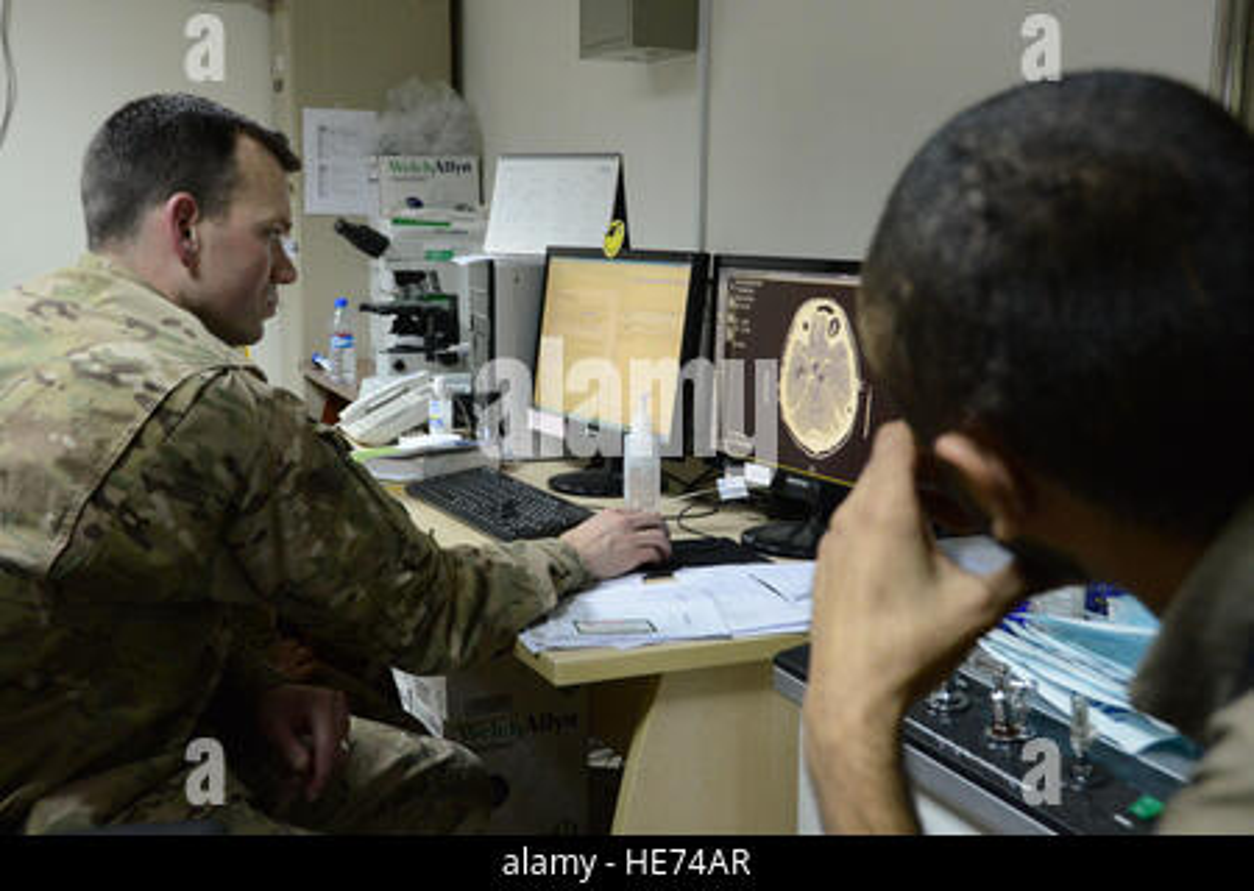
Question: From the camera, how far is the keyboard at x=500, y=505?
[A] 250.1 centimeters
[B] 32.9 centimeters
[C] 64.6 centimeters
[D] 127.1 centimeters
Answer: [A]

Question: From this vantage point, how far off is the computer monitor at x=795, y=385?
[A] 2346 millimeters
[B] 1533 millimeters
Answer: [A]

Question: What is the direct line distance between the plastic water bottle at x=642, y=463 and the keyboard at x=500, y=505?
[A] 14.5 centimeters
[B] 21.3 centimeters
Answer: [B]

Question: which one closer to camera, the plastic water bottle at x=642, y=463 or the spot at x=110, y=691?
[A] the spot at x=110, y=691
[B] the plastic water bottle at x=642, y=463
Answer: [A]

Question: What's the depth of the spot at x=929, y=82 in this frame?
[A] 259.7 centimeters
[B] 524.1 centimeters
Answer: [A]

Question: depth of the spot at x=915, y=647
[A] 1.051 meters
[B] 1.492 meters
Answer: [B]

